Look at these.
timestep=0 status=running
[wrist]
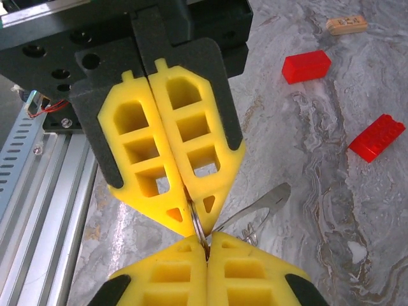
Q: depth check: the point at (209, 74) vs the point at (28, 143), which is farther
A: The point at (28, 143)
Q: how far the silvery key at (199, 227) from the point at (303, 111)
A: 30.9 cm
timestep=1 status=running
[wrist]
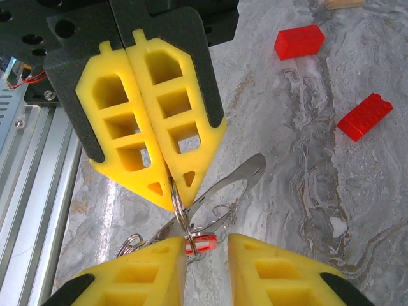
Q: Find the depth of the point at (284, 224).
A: 26.6 cm
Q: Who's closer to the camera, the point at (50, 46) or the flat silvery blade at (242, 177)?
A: The point at (50, 46)
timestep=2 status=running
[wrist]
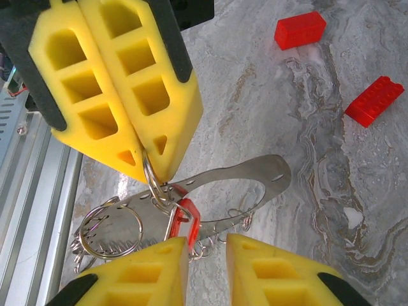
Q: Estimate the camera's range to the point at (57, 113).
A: 8.0 cm
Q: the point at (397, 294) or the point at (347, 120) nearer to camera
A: The point at (397, 294)
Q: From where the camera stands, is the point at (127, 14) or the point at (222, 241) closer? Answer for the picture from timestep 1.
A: The point at (127, 14)
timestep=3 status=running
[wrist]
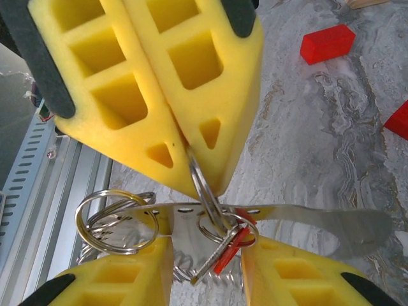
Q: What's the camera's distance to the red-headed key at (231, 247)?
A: 8.5 cm
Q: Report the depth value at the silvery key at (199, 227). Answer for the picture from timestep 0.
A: 9.0 cm
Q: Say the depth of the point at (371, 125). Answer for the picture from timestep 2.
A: 29.6 cm
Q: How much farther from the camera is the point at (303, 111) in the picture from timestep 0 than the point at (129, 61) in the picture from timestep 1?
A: 26.9 cm
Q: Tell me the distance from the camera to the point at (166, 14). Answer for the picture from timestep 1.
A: 7.9 cm
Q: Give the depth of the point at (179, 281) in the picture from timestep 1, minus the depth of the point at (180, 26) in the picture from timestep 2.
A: -5.5 cm
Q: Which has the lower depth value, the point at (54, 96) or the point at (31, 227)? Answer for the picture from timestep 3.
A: The point at (54, 96)
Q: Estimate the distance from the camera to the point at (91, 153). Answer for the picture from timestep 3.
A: 31.4 cm
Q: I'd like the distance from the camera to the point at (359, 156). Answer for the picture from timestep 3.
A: 26.8 cm
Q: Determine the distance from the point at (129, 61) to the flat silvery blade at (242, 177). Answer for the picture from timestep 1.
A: 22.0 cm
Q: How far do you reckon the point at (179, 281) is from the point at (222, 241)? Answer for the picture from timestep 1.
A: 18.9 cm
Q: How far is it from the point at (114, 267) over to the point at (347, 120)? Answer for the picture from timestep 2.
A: 31.4 cm
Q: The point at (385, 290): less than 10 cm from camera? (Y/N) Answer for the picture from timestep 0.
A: N
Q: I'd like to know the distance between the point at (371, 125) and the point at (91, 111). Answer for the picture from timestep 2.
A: 32.1 cm
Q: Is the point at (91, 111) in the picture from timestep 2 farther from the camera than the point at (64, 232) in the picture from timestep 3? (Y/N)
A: N
